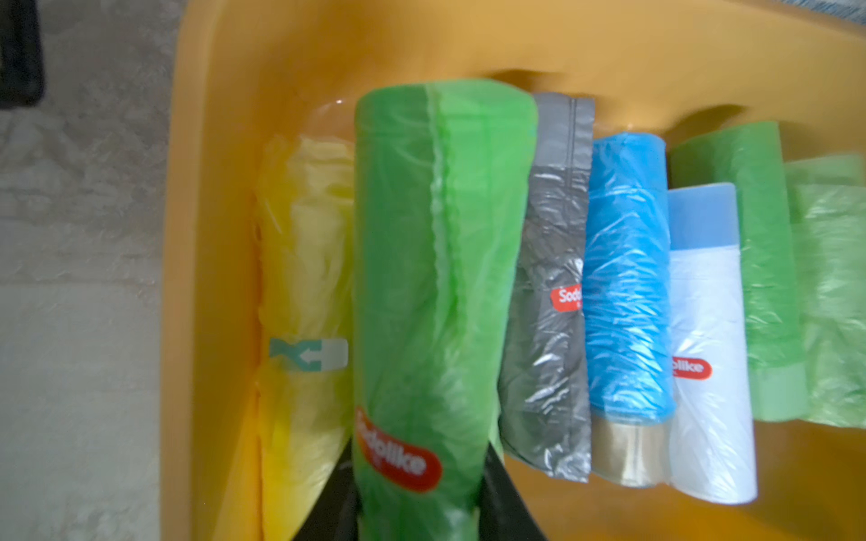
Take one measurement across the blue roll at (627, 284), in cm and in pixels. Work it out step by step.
Actual size ≈ 12.1 cm
Opposite edges: (623, 133), (631, 424)
Apparent size = √((631 − 623)² + (424 − 133)²) = 291 px
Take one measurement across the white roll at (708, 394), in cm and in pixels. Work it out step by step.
Actual size ≈ 11.5 cm
Opposite edges: (700, 248), (715, 502)
Apparent size = √((715 − 700)² + (502 − 248)²) = 254 px
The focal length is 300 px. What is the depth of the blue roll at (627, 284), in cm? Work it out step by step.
Distance from the camera = focal length × actual size ÷ apparent size = 300 × 12.1 ÷ 291 = 12.5 cm
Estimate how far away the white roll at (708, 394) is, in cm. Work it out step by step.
Distance from the camera = focal length × actual size ÷ apparent size = 300 × 11.5 ÷ 254 = 13.6 cm
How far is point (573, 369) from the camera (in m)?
0.125
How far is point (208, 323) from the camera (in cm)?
8.3
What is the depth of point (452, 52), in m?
0.121
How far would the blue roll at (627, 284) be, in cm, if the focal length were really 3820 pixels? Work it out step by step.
Distance from the camera = focal length × actual size ÷ apparent size = 3820 × 12.1 ÷ 291 = 158.8 cm
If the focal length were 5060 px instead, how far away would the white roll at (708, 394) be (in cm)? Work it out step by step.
Distance from the camera = focal length × actual size ÷ apparent size = 5060 × 11.5 ÷ 254 = 229.1 cm
